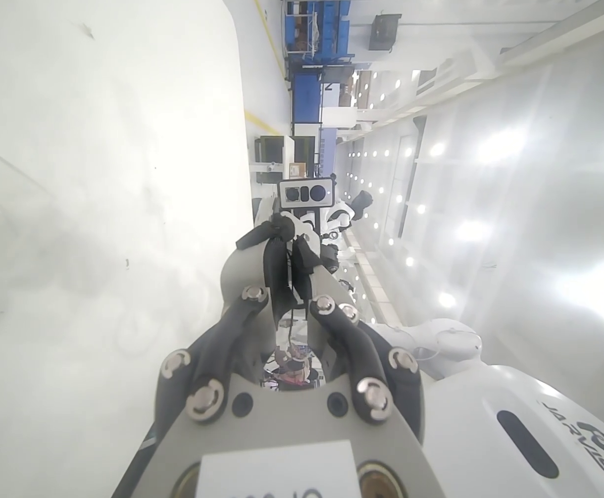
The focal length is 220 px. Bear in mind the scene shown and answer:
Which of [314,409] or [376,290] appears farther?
[376,290]

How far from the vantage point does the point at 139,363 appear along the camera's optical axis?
0.836 ft

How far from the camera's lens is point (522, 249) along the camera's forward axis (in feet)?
13.16

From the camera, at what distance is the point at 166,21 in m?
0.28

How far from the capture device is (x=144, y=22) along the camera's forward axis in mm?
247

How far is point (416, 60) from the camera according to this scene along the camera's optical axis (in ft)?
14.69

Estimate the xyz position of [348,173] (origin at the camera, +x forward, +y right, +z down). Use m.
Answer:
(7.018, 1.443, -2.394)

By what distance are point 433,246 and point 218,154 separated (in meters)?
6.04

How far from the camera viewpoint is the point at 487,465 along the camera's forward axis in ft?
0.94

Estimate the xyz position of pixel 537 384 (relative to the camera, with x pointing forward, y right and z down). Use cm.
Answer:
(35.8, 36.7, 21.1)

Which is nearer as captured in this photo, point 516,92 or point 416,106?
point 516,92

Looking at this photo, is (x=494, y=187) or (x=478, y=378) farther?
(x=494, y=187)

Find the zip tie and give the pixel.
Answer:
(292, 322)

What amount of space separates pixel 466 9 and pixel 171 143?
6083mm

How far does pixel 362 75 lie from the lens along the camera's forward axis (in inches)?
225.09

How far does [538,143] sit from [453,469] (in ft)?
17.68

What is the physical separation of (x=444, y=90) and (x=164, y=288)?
252.50 inches

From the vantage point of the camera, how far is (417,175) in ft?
19.24
